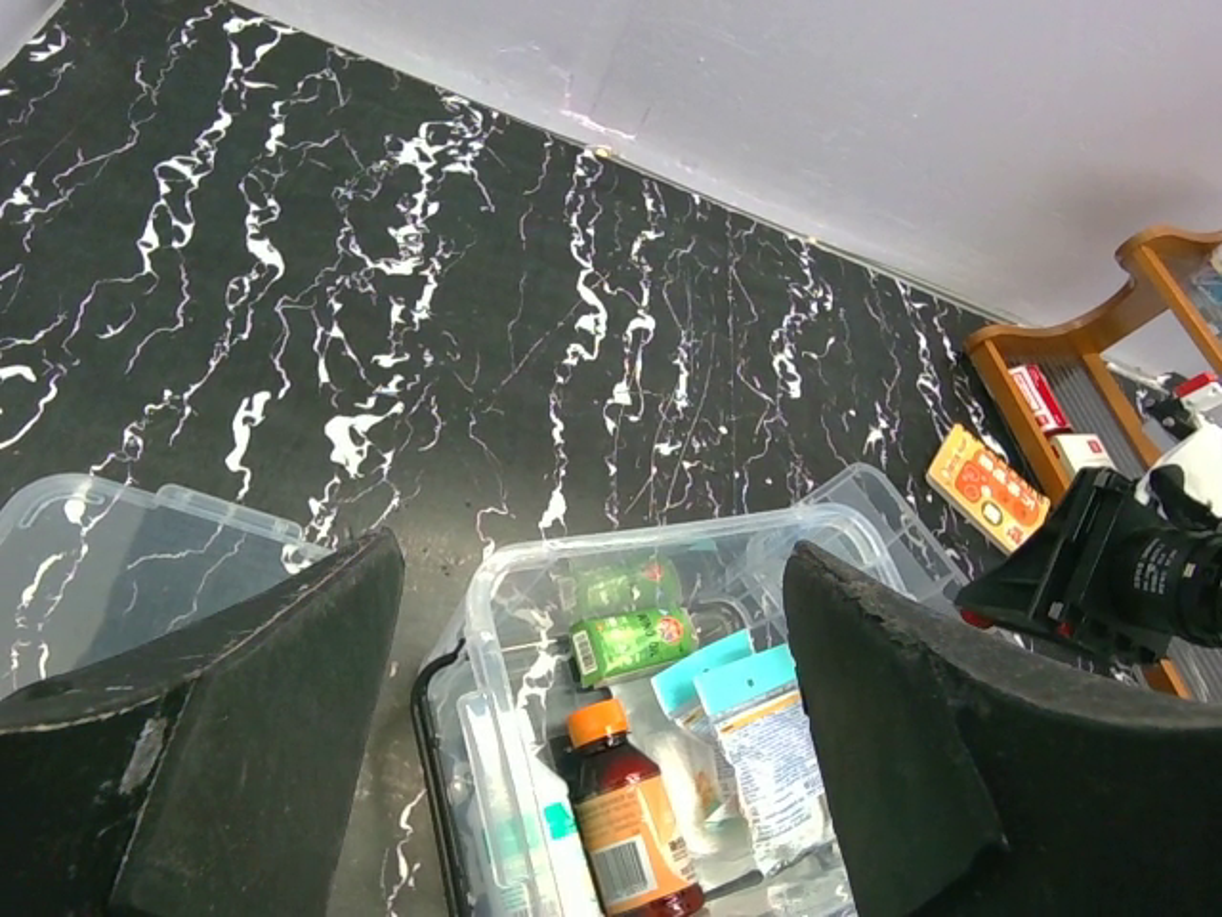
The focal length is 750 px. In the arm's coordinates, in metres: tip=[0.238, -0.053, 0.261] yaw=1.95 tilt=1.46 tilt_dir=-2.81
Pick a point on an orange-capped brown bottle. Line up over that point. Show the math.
Orange-capped brown bottle: at (634, 845)
Spot straight below the gripper: (378, 775)
Gap right in the image: about 0.110 m
Gap up in the image: about -0.028 m
Image right, in the arm's axes = (cos(yaw), sin(yaw)) = (cos(1.95), sin(1.95)) = (-0.370, 0.929)
Image up, in the arm's axes = (-sin(yaw), cos(yaw)) = (-0.929, -0.370)
Move = gap right * image right + gap up * image up = 0.110 * (-0.370, 0.929) + (-0.028) * (-0.929, -0.370) = (-0.015, 0.113) m
Target = tip + move = (0.238, -0.053) + (-0.015, 0.113) = (0.223, 0.060) m
Distance to move = sqrt((-0.015)^2 + 0.113^2) = 0.114 m
Lined up before moving (within 0.02 m)? 0.114 >= 0.02, so no
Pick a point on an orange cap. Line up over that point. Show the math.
Orange cap: at (604, 717)
Spot straight below the gripper: (378, 775)
Gap right in the image: about 0.099 m
Gap up in the image: about 0.029 m
Image right, in the arm's axes = (cos(yaw), sin(yaw)) = (cos(1.95), sin(1.95)) = (-0.370, 0.929)
Image up, in the arm's axes = (-sin(yaw), cos(yaw)) = (-0.929, -0.370)
Move = gap right * image right + gap up * image up = 0.099 * (-0.370, 0.929) + 0.029 * (-0.929, -0.370) = (-0.064, 0.081) m
Target = tip + move = (0.238, -0.053) + (-0.064, 0.081) = (0.174, 0.028) m
Distance to move = sqrt((-0.064)^2 + 0.081^2) = 0.103 m
Lined up before moving (within 0.02 m)? 0.103 >= 0.02, so no
